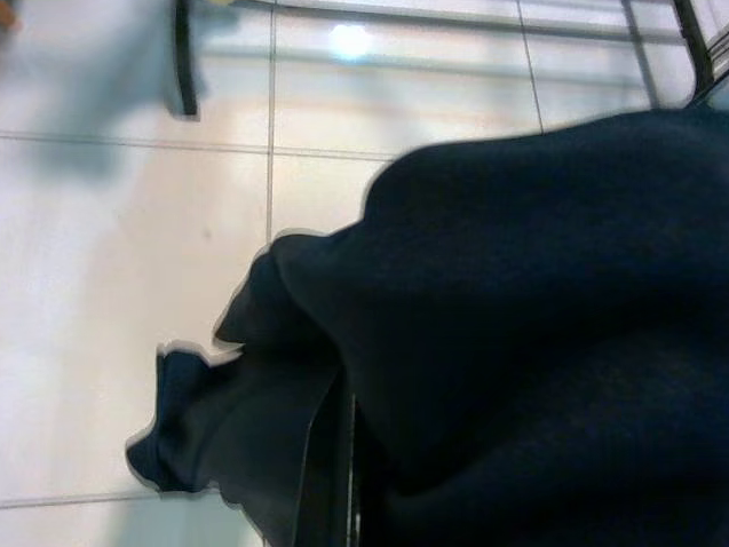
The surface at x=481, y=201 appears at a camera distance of 6.1 cm.
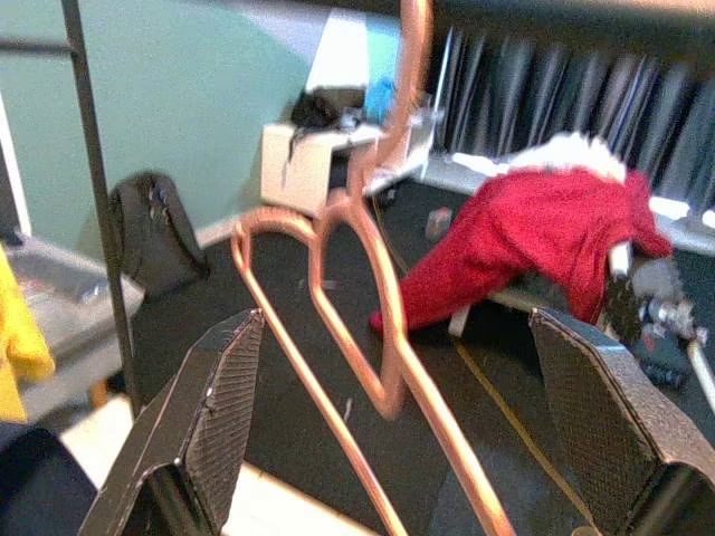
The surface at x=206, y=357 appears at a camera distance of 8.6 cm.
